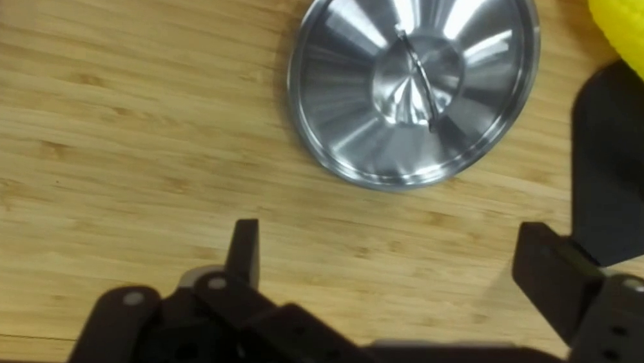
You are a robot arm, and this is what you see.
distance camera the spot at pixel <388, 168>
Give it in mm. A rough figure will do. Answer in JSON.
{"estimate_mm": 246}
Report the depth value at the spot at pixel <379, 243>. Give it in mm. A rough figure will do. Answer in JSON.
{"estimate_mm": 280}
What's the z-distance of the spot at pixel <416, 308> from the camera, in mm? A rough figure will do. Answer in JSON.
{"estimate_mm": 314}
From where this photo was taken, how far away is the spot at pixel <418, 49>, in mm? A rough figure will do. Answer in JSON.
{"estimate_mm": 218}
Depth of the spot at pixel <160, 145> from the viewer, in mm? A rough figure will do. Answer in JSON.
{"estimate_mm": 223}
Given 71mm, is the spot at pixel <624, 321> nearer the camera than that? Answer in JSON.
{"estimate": false}
